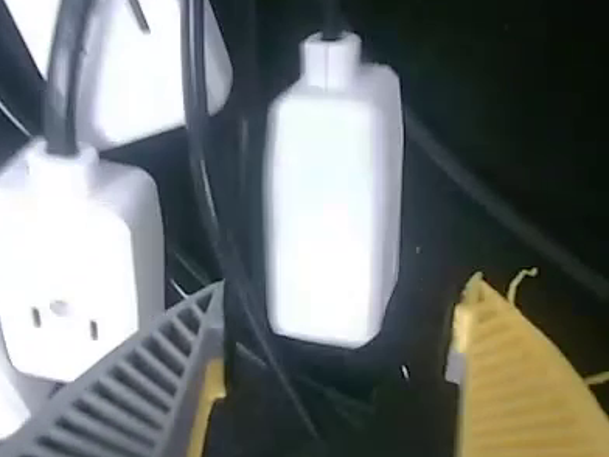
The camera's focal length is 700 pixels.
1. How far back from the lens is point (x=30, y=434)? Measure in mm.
Estimated at 91 millimetres.
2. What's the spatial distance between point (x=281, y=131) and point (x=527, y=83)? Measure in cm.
Estimated: 5.5 centimetres.
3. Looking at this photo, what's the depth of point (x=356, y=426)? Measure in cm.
18.4 centimetres or so.
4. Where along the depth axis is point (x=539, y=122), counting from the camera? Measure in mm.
149 millimetres, roughly.
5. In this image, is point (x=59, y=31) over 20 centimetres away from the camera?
No.
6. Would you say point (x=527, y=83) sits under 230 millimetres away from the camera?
Yes.
